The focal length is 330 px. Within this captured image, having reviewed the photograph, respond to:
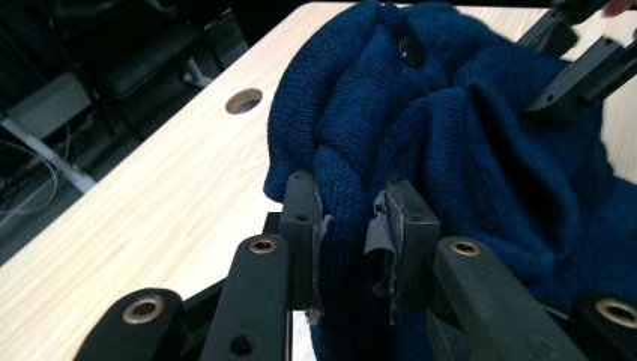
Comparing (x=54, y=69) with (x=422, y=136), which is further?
(x=54, y=69)

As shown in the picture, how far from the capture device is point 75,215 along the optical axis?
0.350 meters

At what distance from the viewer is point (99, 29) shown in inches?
39.90

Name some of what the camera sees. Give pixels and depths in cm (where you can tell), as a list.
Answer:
- button [412, 48]
- knit [451, 142]: 10.1 cm

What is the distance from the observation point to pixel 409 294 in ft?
0.255

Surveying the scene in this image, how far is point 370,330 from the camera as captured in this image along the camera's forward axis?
0.298 ft

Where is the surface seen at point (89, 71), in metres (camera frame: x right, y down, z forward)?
(-0.723, -0.344, 1.024)

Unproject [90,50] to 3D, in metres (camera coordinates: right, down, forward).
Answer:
(-0.710, -0.407, 1.013)

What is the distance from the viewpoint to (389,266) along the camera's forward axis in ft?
0.273

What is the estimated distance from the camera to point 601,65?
0.130 meters

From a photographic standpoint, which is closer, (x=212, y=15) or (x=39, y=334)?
(x=39, y=334)

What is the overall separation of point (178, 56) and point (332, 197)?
1188mm

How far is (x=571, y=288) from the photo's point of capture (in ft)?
0.613

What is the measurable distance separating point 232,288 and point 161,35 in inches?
53.06

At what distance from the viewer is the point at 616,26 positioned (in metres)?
0.335

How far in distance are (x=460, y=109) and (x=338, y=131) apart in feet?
0.134

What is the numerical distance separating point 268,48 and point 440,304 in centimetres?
48.6

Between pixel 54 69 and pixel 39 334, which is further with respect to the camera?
pixel 54 69
